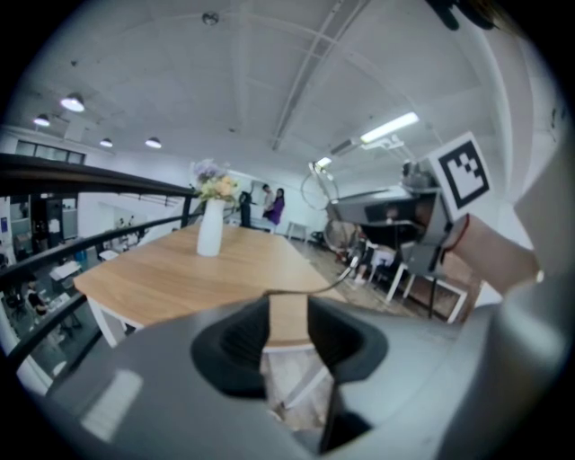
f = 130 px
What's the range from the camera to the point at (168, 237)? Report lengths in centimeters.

Somewhere near 52.5 cm.

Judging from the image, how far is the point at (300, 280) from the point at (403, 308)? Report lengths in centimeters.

About 254.8 cm apart.

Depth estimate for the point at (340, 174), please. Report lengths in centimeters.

Roughly 514.2 cm from the viewpoint.

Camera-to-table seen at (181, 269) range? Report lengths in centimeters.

It's 34.5 cm away.

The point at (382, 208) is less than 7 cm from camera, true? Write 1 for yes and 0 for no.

0

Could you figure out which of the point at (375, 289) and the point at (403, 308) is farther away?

The point at (375, 289), I'd say.

